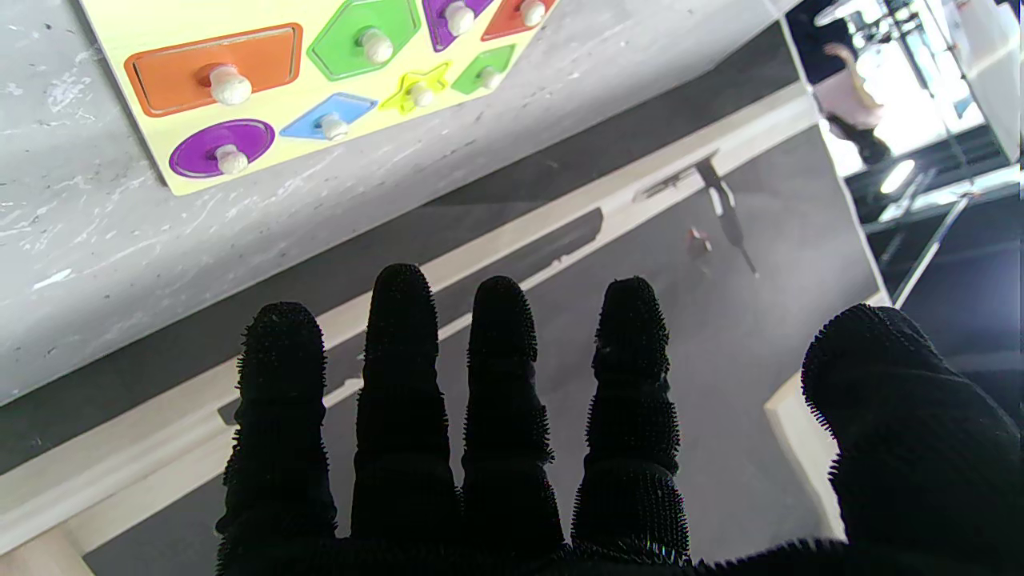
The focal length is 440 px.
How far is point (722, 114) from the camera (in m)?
0.87
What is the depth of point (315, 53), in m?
0.18
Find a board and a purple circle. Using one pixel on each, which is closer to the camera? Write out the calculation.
Board: pixel (261, 81), depth ~ 17.9 cm
Purple circle: pixel (243, 133), depth ~ 20.6 cm
Depths: 17.9 < 20.6
Answer: board
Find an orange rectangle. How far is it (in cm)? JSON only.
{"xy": [169, 70], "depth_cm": 14.9}
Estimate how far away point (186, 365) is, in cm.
45.0
